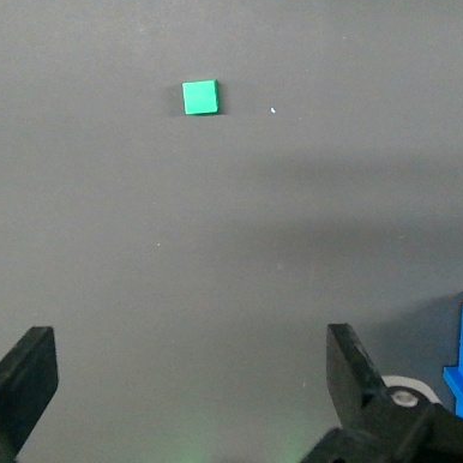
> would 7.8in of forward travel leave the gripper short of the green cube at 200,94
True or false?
true
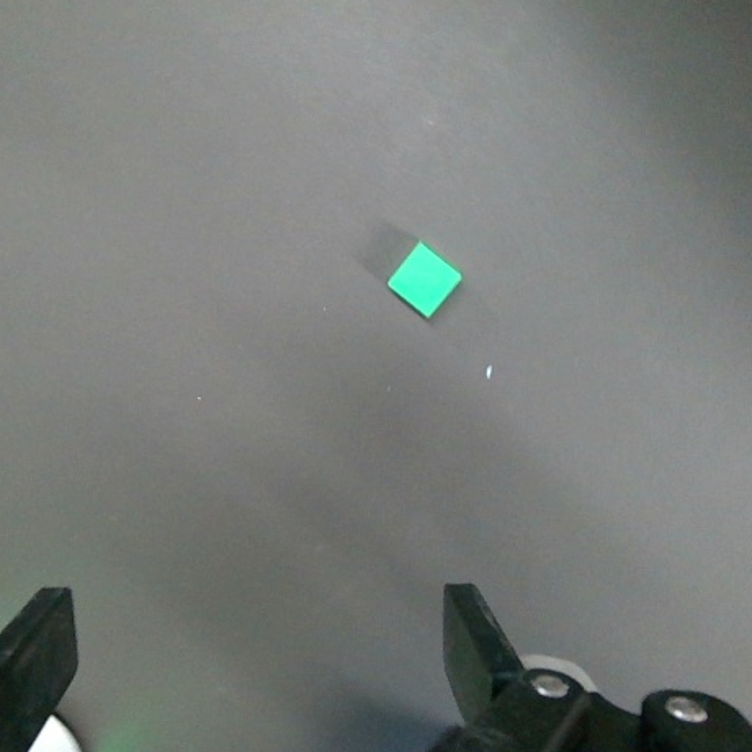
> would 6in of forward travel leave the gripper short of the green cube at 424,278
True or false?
true
